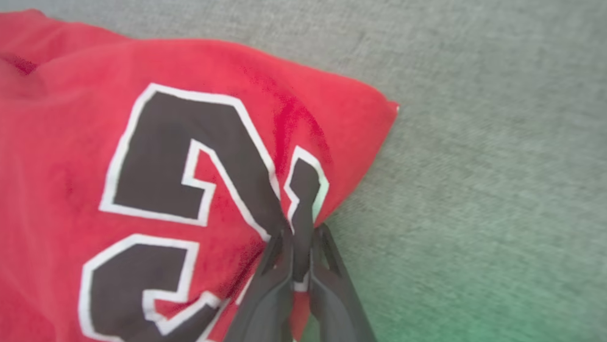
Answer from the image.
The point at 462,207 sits 9 centimeters from the camera.
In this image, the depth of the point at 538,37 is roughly 10 centimeters.
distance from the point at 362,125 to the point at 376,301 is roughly 5 centimeters
